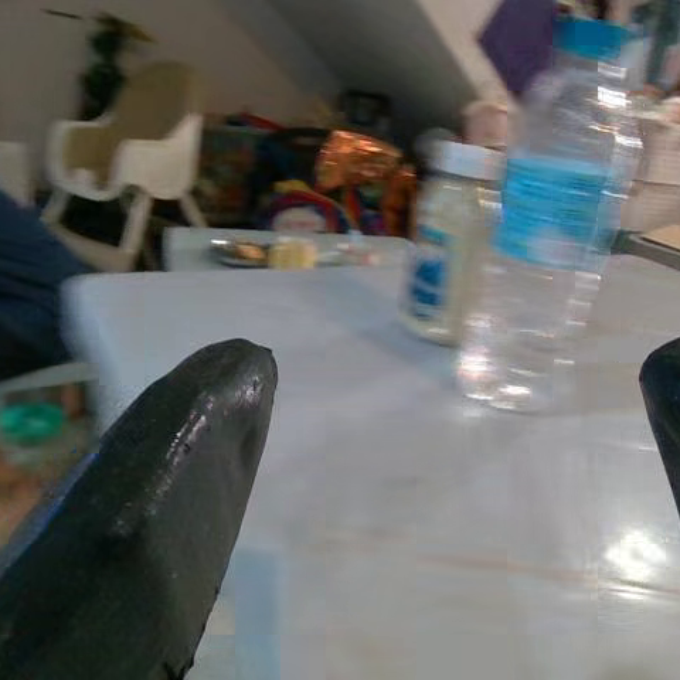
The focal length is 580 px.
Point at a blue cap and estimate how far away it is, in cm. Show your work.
Location: (588, 38)
Endpoints: (556, 34), (622, 43)
Apparent size = √((622 - 556)² + (43 - 34)²) = 67 px
Actual size ≈ 3.3 cm
Distance from the camera = focal length · actual size / apparent size = 580 · 3.3 / 67 = 28.6 cm
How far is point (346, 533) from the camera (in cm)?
22.7
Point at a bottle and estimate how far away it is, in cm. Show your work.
Location: (459, 191)
Endpoints: (426, 339), (469, 146)
Apparent size = √((469 - 426)² + (339 - 146)²) = 198 px
Actual size ≈ 13.1 cm
Distance from the camera = focal length · actual size / apparent size = 580 · 13.1 / 198 = 38.4 cm
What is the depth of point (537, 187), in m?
0.291
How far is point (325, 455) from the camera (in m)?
0.275
